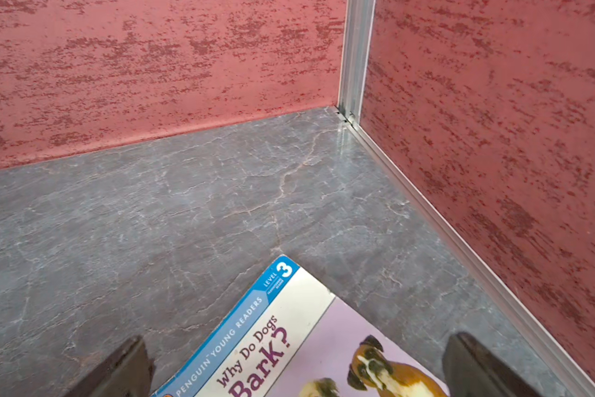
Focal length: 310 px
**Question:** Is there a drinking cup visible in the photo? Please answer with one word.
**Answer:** No

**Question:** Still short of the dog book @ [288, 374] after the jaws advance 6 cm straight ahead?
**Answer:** yes

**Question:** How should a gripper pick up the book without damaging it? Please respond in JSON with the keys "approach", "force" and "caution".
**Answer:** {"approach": "Slide one finger under an edge and grasp the cover and pages together.", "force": "gentle but firm", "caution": "Avoid bending or creasing the cover and pages."}

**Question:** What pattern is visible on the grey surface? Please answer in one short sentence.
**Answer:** The grey surface has a marble-like pattern with thin, pale veins.

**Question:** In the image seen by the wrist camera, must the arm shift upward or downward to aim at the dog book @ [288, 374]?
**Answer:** down

